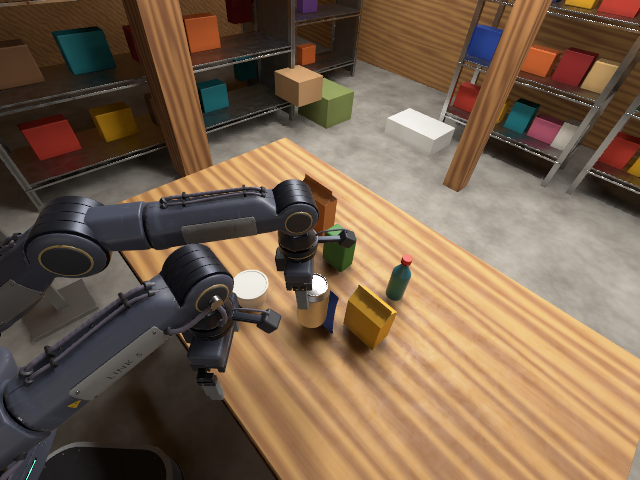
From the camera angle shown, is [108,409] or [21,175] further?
[21,175]

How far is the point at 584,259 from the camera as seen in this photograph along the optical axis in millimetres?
2291

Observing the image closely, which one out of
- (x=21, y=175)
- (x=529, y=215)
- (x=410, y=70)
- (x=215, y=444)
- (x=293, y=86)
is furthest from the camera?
(x=410, y=70)

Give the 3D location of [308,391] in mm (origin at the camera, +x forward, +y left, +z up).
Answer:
(799, 28, -371)

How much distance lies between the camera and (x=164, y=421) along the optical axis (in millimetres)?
1445

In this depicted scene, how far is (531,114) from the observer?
2.833m

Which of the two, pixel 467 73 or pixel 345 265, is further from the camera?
pixel 467 73

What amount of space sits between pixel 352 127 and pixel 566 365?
3019mm

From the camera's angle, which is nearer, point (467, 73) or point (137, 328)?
point (137, 328)

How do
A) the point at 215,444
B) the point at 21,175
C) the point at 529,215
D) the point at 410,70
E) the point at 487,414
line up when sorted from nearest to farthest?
the point at 487,414, the point at 215,444, the point at 21,175, the point at 529,215, the point at 410,70

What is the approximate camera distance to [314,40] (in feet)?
17.917

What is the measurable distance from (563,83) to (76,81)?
3.565 meters

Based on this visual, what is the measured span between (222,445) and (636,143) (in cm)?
342.3

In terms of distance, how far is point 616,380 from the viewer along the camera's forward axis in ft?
2.830

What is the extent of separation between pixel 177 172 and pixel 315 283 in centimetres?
246.8

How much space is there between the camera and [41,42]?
11.635 feet

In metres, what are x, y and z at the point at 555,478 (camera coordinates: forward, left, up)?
(0.703, -0.507, -0.513)

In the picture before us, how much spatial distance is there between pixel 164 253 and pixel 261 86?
2994 mm

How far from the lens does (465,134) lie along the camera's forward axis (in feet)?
8.126

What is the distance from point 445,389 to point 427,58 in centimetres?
450.2

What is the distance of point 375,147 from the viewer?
3202 mm

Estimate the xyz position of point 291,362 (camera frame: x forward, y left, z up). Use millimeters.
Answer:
(847, 74, -318)

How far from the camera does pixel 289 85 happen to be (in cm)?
299.4
